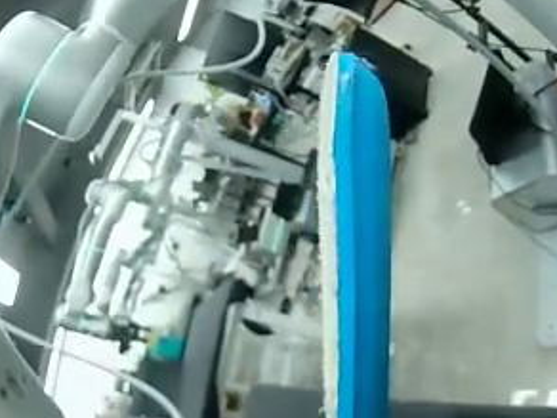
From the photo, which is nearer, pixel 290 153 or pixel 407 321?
pixel 407 321

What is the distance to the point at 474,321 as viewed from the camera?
1180 millimetres

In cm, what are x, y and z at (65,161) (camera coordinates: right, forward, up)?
(-289.3, 492.9, 77.4)

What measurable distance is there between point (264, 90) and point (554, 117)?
5.637 feet

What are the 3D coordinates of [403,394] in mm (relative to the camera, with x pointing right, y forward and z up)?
(472, 1383, -709)

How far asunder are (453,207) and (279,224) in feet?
6.494

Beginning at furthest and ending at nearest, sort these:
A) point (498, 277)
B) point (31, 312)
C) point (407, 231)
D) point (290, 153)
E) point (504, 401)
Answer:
point (31, 312), point (290, 153), point (407, 231), point (498, 277), point (504, 401)

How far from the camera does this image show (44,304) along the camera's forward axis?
440.7 cm

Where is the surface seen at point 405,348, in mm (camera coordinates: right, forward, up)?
(502, 1485, -552)

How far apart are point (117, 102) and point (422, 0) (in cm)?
544.8

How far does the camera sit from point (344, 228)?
7.1 centimetres

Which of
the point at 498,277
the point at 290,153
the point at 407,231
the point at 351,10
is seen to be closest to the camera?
the point at 498,277

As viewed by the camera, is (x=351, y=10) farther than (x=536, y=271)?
Yes

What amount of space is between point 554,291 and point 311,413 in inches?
29.64

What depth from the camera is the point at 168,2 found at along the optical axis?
1.717ft

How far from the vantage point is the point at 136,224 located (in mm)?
2155

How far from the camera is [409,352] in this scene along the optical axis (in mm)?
1455

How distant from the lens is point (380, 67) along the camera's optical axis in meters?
2.047

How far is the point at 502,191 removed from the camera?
2.835 feet

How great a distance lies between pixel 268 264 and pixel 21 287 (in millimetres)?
3312

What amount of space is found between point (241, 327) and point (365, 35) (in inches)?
66.30

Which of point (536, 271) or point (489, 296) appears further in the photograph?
point (489, 296)

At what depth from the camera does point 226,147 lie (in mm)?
2191
